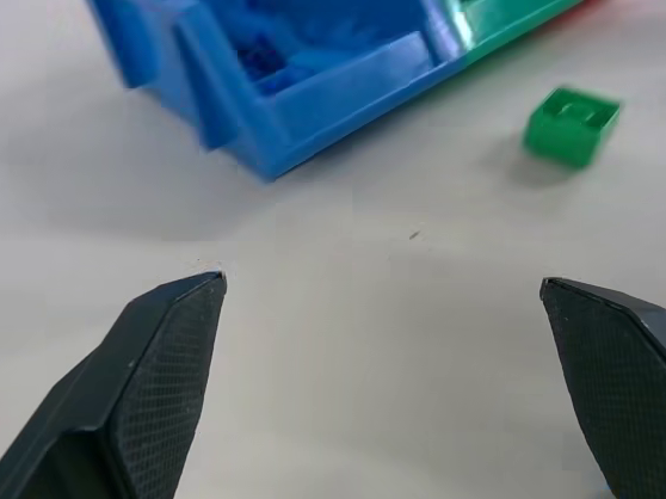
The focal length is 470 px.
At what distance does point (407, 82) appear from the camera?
213 mm

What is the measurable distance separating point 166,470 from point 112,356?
20 mm

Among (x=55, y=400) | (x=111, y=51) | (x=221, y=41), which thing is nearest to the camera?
(x=55, y=400)

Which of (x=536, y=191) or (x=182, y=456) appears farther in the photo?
(x=536, y=191)

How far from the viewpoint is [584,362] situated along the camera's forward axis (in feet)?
0.270

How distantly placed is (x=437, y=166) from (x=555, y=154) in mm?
53

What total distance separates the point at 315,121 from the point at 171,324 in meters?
0.134

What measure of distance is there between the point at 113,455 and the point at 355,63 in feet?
0.591

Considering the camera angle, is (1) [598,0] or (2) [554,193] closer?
(2) [554,193]

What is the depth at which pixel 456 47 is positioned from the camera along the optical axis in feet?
0.737

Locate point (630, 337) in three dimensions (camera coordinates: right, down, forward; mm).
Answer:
(46, 14, 70)

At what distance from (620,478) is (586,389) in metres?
0.015

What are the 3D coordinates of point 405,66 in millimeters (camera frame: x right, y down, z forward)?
(33, -83, 212)

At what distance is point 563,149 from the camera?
0.206m

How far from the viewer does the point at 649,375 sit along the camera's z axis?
0.065 meters

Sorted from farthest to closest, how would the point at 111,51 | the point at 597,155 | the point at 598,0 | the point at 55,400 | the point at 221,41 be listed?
the point at 598,0 > the point at 111,51 > the point at 597,155 > the point at 221,41 > the point at 55,400

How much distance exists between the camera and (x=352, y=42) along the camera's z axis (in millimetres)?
244

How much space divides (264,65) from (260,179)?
0.278 ft

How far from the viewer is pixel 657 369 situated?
0.209ft

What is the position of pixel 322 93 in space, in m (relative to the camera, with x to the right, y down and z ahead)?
(-0.004, -0.063, 0.192)

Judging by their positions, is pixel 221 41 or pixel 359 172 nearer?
pixel 221 41

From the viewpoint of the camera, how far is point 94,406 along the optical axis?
0.194ft

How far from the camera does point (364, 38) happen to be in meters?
0.242
